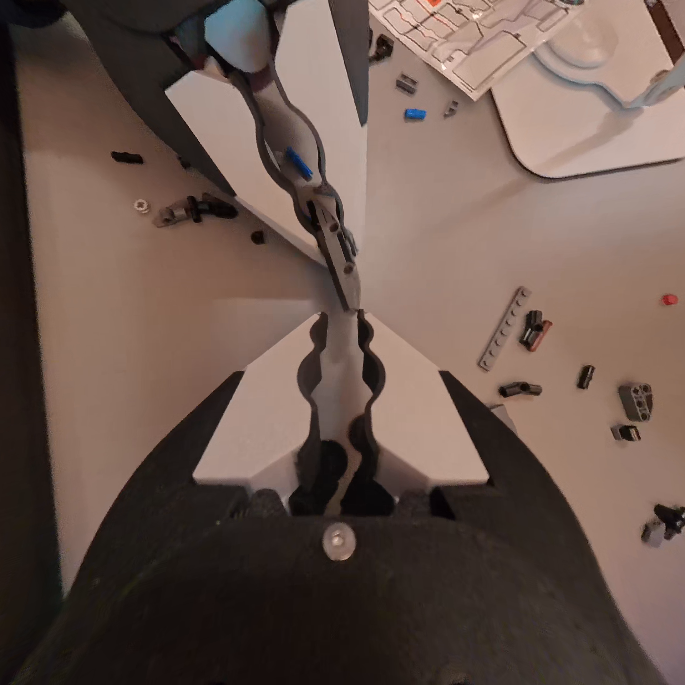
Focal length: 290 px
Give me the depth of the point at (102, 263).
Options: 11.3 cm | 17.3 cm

17.3 cm

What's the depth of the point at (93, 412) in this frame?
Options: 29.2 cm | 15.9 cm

15.9 cm

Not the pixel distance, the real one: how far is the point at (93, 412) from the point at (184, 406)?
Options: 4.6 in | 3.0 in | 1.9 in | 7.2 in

1.9 in

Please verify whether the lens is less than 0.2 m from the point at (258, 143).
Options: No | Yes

Yes

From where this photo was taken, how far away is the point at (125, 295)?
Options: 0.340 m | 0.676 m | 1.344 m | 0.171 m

0.171 m

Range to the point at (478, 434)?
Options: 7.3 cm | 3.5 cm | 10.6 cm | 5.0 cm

7.3 cm

